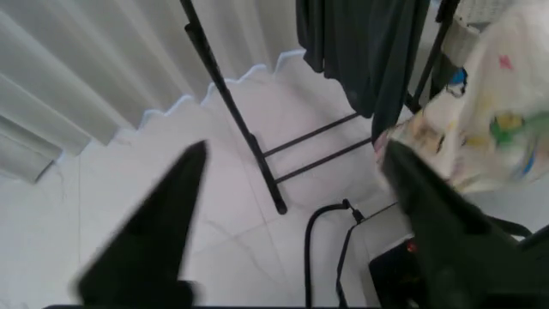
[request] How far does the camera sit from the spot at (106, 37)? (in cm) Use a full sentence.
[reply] The spot at (106, 37) appears at a camera distance of 107.6 cm.
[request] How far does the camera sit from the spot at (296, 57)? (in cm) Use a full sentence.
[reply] The spot at (296, 57) appears at a camera distance of 150.9 cm.
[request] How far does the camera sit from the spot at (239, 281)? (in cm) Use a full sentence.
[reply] The spot at (239, 281) appears at a camera distance of 103.1 cm.
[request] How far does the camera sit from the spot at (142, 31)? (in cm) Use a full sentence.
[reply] The spot at (142, 31) appears at a camera distance of 113.0 cm.
